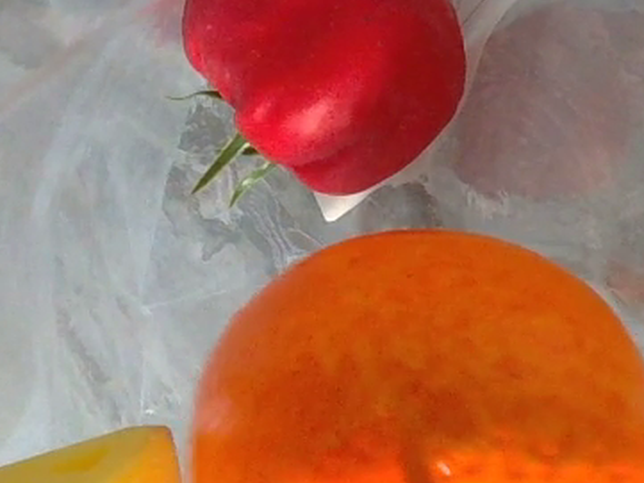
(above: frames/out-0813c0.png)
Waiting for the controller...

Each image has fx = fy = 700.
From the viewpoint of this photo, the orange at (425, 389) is 8.1 cm away.
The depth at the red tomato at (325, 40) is 15.7 cm.
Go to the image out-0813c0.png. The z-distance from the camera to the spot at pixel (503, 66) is 20.1 cm.
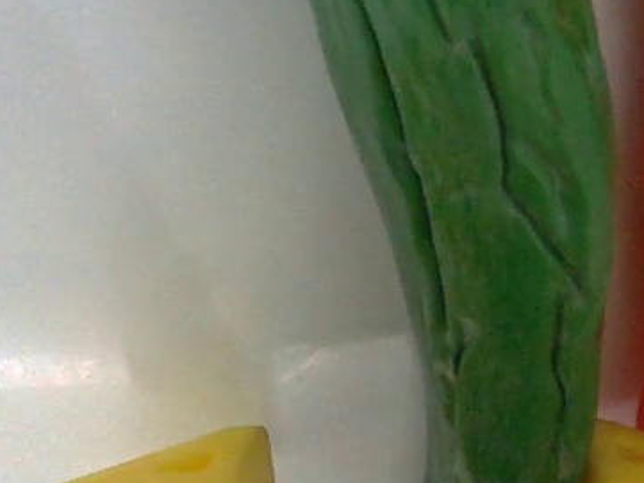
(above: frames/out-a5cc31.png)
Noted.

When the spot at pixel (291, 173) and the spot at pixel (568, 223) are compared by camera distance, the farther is the spot at pixel (291, 173).
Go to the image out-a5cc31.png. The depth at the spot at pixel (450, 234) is 6.5 cm.
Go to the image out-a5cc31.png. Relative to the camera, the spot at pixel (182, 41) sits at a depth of 8.0 cm.
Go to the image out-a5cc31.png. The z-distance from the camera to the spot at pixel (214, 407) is 10.2 cm.
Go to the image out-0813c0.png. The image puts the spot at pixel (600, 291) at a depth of 19.0 cm.
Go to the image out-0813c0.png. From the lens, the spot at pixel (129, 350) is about 27.6 cm away.
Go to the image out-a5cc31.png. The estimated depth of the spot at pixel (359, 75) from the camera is 6.4 cm.
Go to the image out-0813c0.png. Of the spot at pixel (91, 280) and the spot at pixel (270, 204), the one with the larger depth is the spot at pixel (91, 280).
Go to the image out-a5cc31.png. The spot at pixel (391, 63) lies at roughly 6.1 cm from the camera.
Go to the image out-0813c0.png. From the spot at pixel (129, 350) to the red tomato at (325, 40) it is 16.4 cm.
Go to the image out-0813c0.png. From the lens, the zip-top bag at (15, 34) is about 30.3 cm away.
